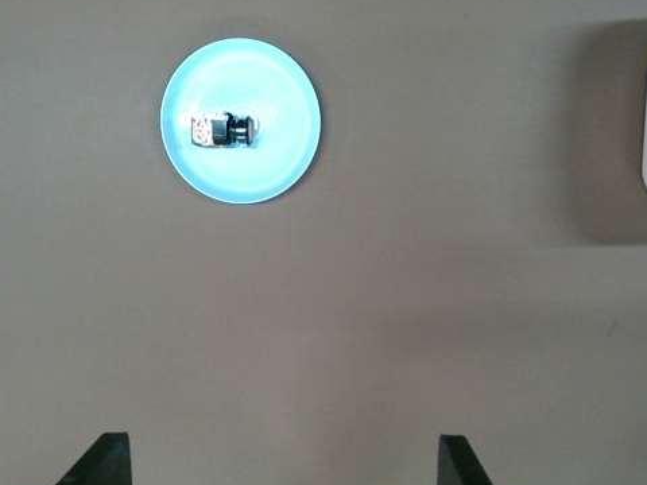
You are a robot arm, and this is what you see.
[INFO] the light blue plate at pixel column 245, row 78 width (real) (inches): 7
